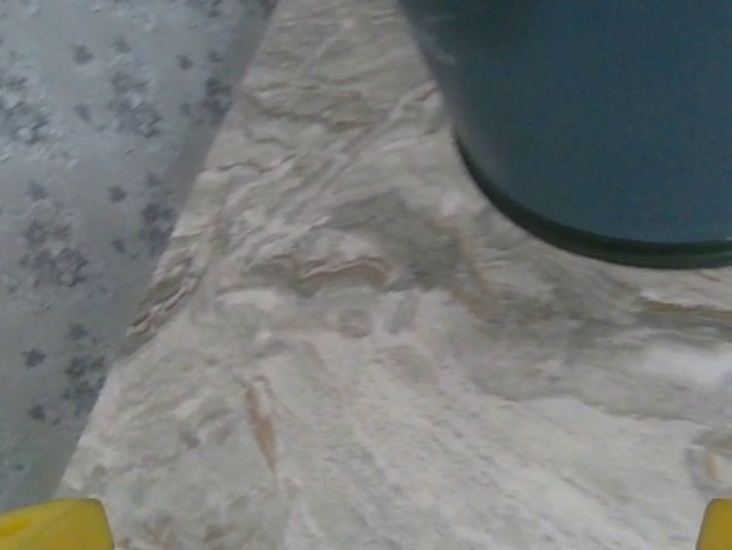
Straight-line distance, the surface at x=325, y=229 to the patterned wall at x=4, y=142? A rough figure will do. approximately 183 millimeters
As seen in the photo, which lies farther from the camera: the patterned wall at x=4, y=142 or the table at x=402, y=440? the patterned wall
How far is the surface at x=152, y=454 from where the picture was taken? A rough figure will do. approximately 329 millimeters
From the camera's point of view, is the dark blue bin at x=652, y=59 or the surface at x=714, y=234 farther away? the surface at x=714, y=234
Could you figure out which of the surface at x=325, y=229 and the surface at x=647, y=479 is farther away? the surface at x=325, y=229
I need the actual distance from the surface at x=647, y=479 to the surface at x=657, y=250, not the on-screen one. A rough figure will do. approximately 87 millimeters
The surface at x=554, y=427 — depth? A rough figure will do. approximately 246 millimeters
